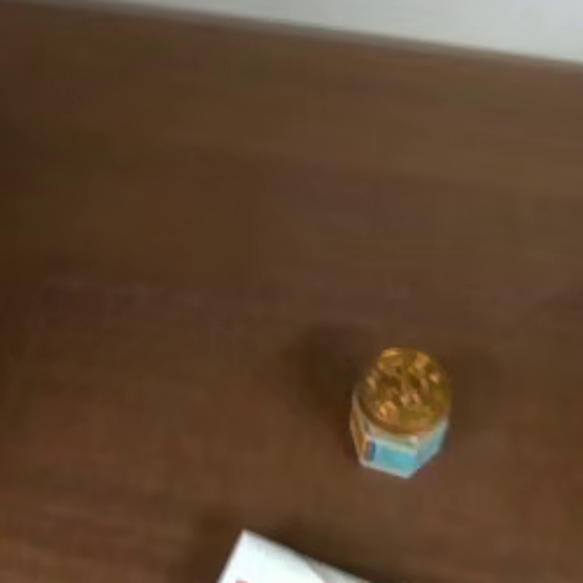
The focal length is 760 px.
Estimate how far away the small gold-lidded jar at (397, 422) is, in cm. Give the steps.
Physical size ≈ 5.7 cm
Endpoints: (389, 472), (410, 350)
Size in pixels = √((410 - 389)² + (472 - 350)²) = 124 px
Depth = focal length · physical size / size in pixels = 760 · 5.7 / 124 = 34.9 cm
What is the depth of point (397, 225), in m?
0.470
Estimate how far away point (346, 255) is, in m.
0.452
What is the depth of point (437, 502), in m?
0.350
